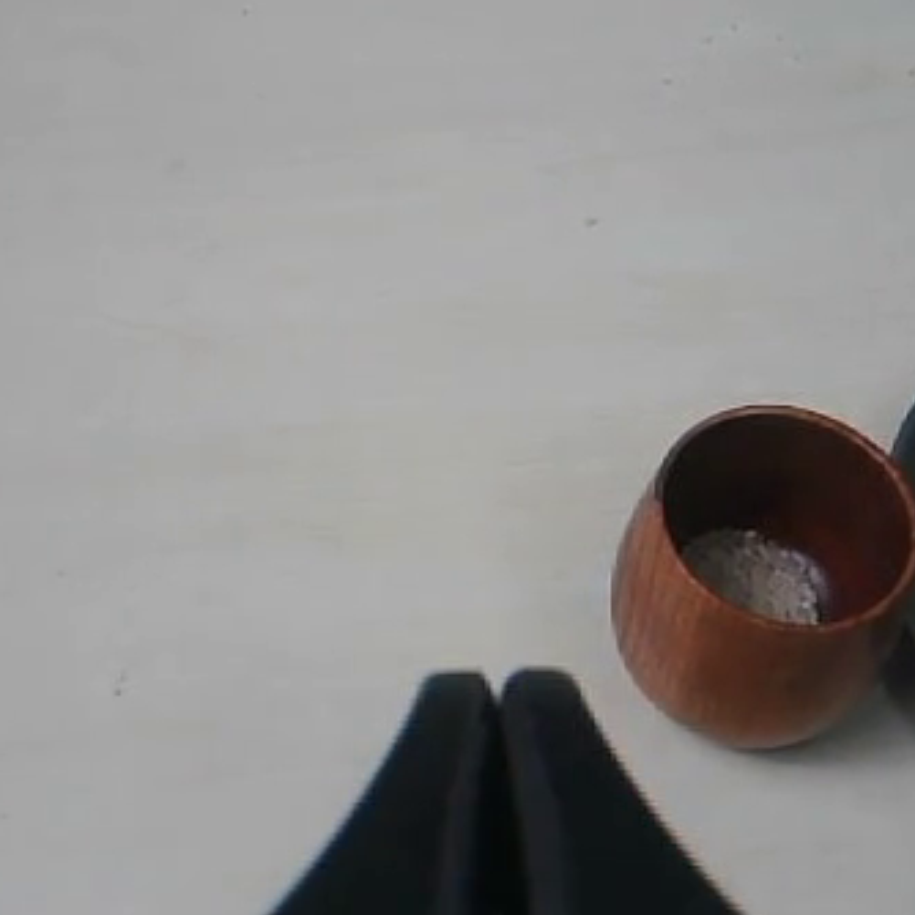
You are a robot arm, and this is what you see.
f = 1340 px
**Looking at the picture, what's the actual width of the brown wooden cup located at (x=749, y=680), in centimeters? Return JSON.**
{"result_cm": 7.0}

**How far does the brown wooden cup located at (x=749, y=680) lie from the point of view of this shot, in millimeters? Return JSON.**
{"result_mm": 340}

